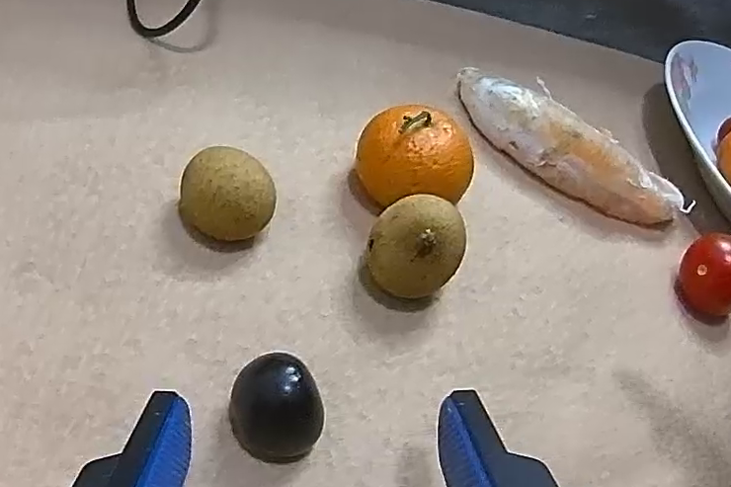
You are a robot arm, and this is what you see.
Operator: If the red tomato at (719,267) were perfectly sharp in this shot, would any blur on the dark fruit at (275,405) come from it being in front of the focus or behind the focus?
Robot: in front of the focus
Operator: Turning the picture 90 degrees anticlockwise into portrait, which half would hold the floral white plate at (713,84), the bottom or top?
Robot: top
Operator: Suppose the picture is reflected across a vertical line. Would the red tomato at (719,267) then sit to the left or right of the dark fruit at (275,405)?
Robot: left
Operator: An arm moving in from the image's left side grabs the first object it reaches horizontally. Which is it, the red tomato at (719,267) or the dark fruit at (275,405)?
Robot: the dark fruit
Operator: Were the floral white plate at (713,84) exchanged with an item placed at the very middle of the picture, in which direction, right or left, would the item be carried?
Robot: right
